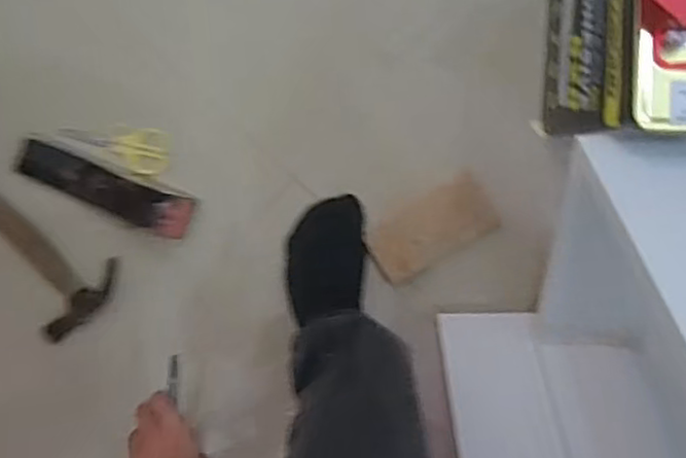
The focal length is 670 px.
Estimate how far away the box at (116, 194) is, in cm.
75.0
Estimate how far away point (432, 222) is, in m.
0.752
